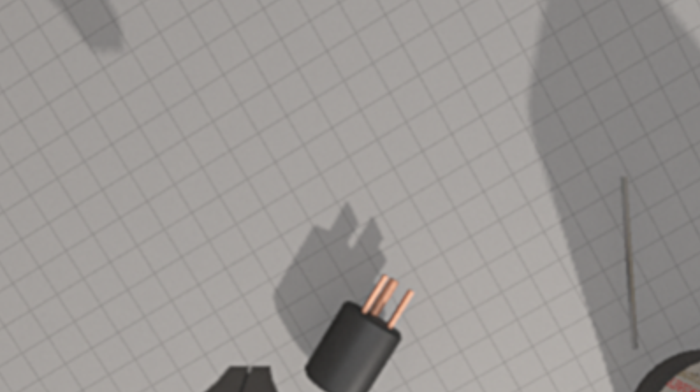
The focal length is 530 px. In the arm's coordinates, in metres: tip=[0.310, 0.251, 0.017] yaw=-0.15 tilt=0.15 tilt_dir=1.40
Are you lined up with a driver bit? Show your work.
Driver bit: at (628, 261)
Spot straight below the gripper: (272, 323)
Gap right in the picture: about 0.161 m
Gap up in the picture: about 0.026 m
Picture right, in the arm's axes = (cos(yaw), sin(yaw)) = (cos(-0.15), sin(-0.15)) = (0.989, -0.149)
Picture up, in the arm's axes = (-sin(yaw), cos(yaw)) = (0.149, 0.989)
Move = gap right * picture right + gap up * picture up = 0.161 * (0.989, -0.149) + 0.026 * (0.149, 0.989) = (0.163, 0.002) m
Goal = tip + move = (0.310, 0.251) + (0.163, 0.002) = (0.473, 0.253) m
Length of the move = sqrt(0.163^2 + 0.002^2) = 0.163 m
Lined up (within 0.02 m)? 0.163 >= 0.02, so no
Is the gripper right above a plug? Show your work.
Plug: at (356, 347)
Spot straight below the gripper: (272, 323)
Gap right in the picture: about 0.036 m
Gap up in the picture: about -0.005 m
Picture right, in the arm's axes = (cos(yaw), sin(yaw)) = (cos(-0.15), sin(-0.15)) = (0.989, -0.149)
Picture up, in the arm's axes = (-sin(yaw), cos(yaw)) = (0.149, 0.989)
Move = gap right * picture right + gap up * picture up = 0.036 * (0.989, -0.149) + (-0.005) * (0.149, 0.989) = (0.035, -0.010) m
Goal = tip + move = (0.310, 0.251) + (0.035, -0.010) = (0.345, 0.241) m
Length of the move = sqrt(0.035^2 + (-0.010)^2) = 0.036 m
Lined up (within 0.02 m)? 0.036 >= 0.02, so no
